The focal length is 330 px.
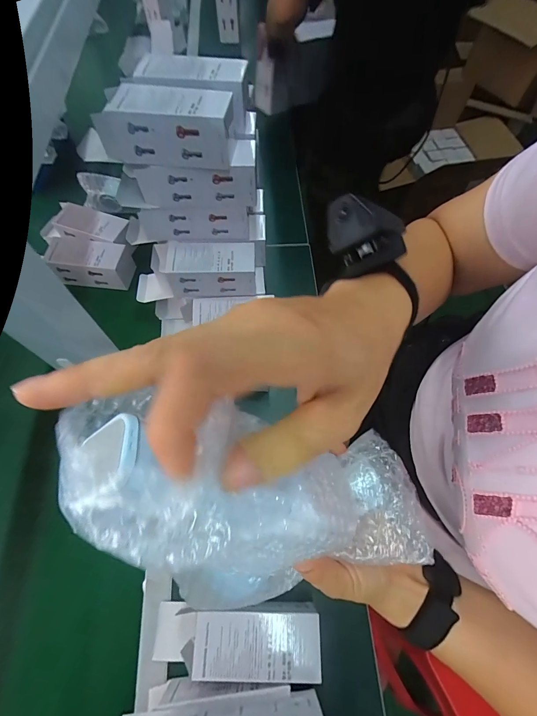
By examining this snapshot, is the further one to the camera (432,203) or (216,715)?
(432,203)

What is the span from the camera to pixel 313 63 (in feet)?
2.45

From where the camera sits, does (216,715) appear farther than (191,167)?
No

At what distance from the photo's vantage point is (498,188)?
0.25 metres

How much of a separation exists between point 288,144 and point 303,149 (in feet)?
1.13

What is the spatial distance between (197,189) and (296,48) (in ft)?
1.44

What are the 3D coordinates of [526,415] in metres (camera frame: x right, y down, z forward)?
(0.153, 0.034, 0.195)

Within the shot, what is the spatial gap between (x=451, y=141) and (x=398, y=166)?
746 mm

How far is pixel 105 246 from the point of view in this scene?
69.3 centimetres

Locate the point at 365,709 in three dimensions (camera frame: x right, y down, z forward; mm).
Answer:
(161, 584, 547)

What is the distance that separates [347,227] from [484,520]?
0.20 m

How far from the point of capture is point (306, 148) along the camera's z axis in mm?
1207

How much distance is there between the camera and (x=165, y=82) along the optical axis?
445 millimetres

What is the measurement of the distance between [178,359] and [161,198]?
524mm

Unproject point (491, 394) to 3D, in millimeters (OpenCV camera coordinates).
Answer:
(145, 24, 214)

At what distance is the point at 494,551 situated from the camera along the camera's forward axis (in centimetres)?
19.8

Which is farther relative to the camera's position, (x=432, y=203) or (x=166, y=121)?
(x=432, y=203)

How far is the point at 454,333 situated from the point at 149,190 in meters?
0.52

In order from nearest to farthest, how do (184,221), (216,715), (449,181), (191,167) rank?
(216,715), (191,167), (184,221), (449,181)

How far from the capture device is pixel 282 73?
29.82 inches

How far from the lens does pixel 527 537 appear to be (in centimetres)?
18.0

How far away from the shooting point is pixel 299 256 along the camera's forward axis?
0.81m

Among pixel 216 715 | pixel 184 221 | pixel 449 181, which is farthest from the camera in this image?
pixel 449 181
